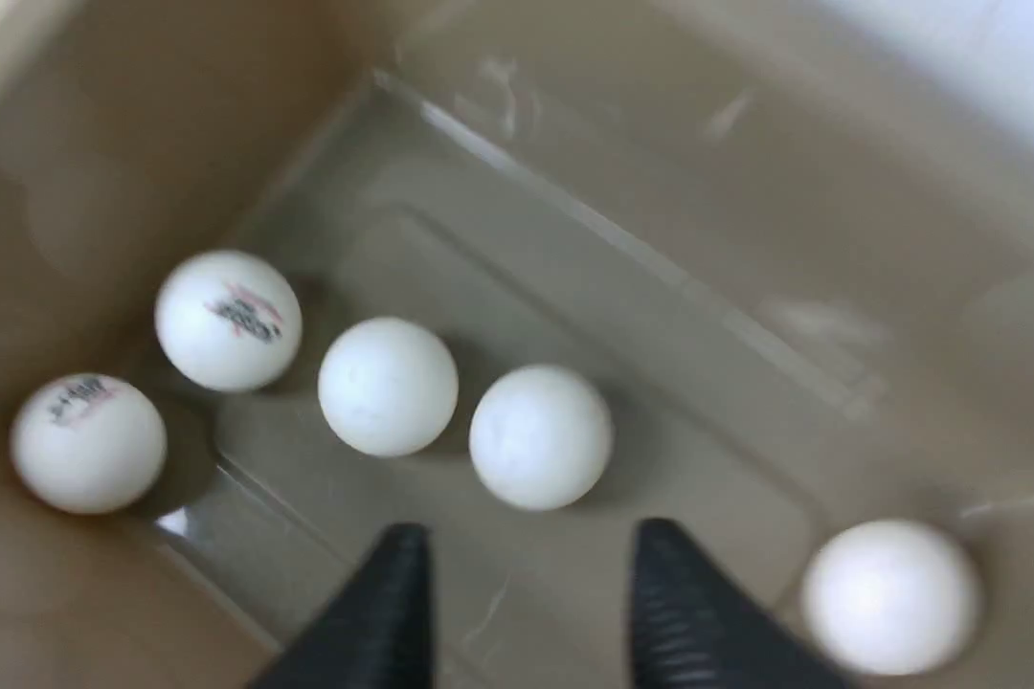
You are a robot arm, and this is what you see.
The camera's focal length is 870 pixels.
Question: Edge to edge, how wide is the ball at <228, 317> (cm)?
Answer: 4.0 cm, roughly.

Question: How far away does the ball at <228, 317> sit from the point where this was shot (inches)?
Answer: Roughly 9.5 in from the viewpoint.

